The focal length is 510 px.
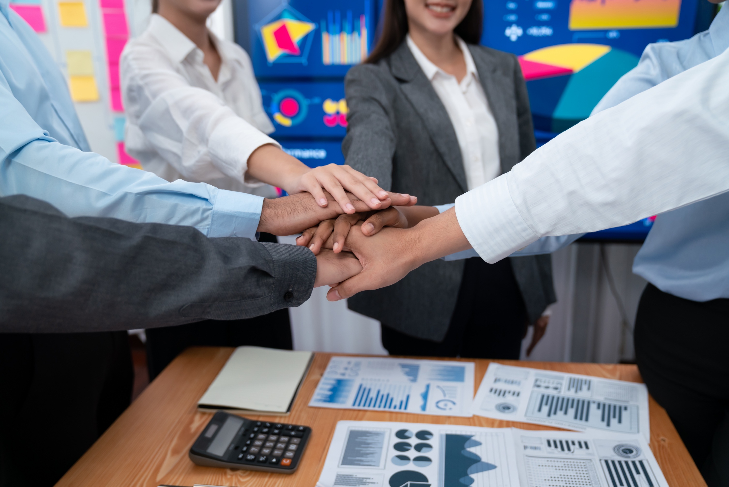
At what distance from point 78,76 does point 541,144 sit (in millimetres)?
2296

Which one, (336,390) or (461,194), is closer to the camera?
(336,390)

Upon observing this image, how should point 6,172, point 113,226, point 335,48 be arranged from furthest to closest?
point 335,48 > point 6,172 > point 113,226

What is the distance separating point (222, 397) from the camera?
3.67 ft

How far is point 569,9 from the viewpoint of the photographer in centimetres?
208

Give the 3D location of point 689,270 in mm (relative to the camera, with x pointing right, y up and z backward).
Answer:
(659, -55, -1025)

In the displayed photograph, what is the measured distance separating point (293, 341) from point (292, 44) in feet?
4.64

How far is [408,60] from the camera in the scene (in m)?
1.52

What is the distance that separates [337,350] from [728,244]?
2096mm

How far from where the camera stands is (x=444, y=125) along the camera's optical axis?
144 centimetres

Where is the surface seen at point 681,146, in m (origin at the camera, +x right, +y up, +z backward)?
(0.49, 0.15, -0.77)

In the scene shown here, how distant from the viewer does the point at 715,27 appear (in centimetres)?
100

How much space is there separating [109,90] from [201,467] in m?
2.23

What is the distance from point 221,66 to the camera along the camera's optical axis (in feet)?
5.68

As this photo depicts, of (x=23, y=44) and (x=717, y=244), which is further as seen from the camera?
(x=23, y=44)

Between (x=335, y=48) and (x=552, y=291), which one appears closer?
(x=552, y=291)

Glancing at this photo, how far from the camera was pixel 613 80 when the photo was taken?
2125 millimetres

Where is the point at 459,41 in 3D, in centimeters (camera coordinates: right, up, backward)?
(31, 67, -167)

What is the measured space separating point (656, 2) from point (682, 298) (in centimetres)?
154

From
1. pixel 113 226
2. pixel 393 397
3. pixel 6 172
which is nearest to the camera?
pixel 113 226

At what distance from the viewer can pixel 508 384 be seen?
3.76 feet

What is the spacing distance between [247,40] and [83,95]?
0.92 meters

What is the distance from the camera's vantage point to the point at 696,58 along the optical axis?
1.03 m
